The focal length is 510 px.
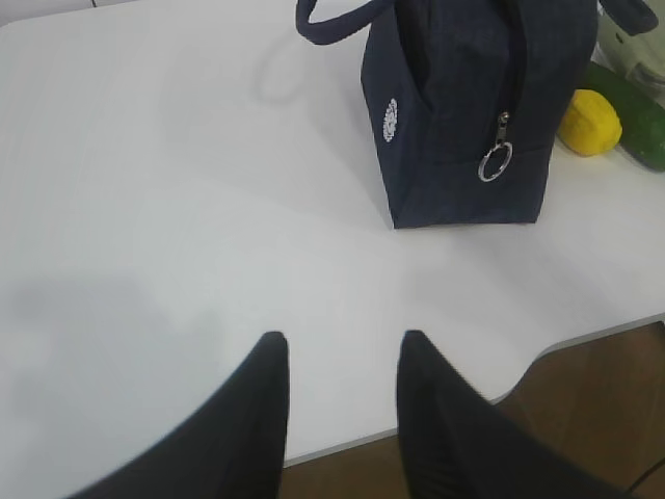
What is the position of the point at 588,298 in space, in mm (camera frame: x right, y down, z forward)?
(193, 50, 388)

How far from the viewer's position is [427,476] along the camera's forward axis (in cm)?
9.1

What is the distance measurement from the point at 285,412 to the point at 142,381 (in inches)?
10.90

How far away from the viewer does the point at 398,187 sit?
0.399 meters

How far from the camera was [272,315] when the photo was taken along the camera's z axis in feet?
1.252

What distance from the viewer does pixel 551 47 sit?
302mm

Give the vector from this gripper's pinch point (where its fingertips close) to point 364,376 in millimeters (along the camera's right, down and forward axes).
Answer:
(19, 64, 233)

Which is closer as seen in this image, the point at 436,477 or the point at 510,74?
the point at 436,477

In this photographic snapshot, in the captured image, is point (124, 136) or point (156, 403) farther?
point (124, 136)

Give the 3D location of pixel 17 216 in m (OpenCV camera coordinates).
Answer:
(-0.270, -0.013, 0.442)

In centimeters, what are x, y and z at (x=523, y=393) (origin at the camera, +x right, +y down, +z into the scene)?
(14.3, 12.1, 38.7)

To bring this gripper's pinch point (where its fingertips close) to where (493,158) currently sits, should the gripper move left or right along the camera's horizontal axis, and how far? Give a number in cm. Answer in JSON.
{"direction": "right", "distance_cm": 10.7}

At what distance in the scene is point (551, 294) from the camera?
0.390 meters

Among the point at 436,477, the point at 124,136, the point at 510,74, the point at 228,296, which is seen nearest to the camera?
the point at 436,477

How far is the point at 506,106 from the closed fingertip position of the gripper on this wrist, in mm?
254

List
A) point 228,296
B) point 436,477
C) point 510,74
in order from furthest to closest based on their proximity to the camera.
point 228,296, point 510,74, point 436,477

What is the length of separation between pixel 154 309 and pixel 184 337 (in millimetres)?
35

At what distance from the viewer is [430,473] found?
8.8 centimetres

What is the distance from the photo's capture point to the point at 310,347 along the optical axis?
366 mm

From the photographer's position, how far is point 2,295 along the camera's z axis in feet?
1.297

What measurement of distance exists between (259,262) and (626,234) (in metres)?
0.301

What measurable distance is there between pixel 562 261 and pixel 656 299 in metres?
0.070

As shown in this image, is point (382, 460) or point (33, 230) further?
point (33, 230)

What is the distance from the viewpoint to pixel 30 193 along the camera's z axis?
457mm

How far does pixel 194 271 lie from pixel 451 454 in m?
0.354

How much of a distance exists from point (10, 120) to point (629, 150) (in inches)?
23.51

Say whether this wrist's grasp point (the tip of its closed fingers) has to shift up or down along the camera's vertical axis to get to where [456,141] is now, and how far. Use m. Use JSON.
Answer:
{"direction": "up", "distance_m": 0.095}
